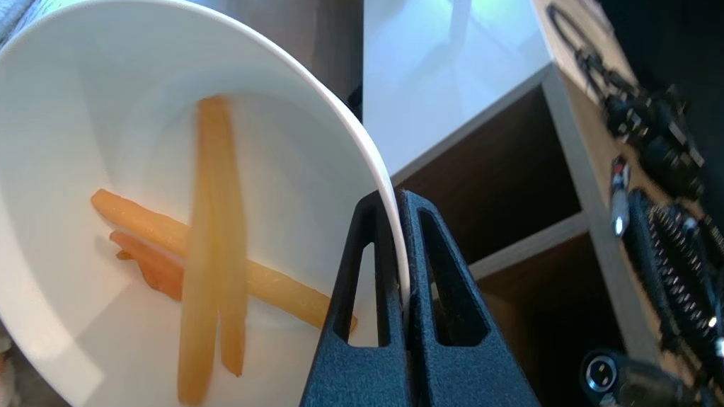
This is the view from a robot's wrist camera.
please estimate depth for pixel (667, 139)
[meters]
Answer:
0.486 m
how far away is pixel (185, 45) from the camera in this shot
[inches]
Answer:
4.6 in
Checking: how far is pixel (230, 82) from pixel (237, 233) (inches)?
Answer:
1.9 in
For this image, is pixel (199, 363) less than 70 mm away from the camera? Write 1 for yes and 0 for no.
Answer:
0
